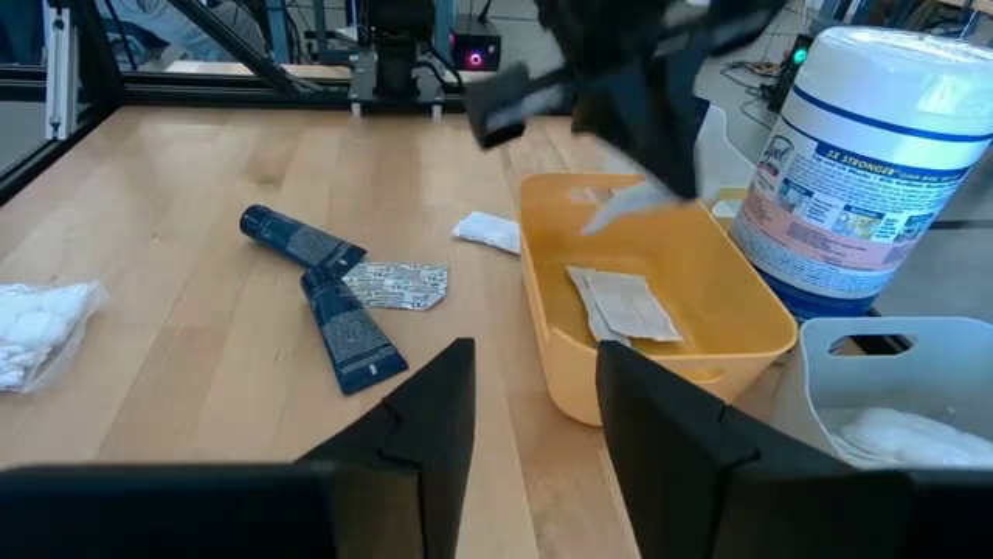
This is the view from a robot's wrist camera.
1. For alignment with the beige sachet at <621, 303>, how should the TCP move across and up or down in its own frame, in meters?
Go 0.087 m to the right and 0.103 m down.
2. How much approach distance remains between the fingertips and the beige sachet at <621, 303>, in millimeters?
It's 265 mm.
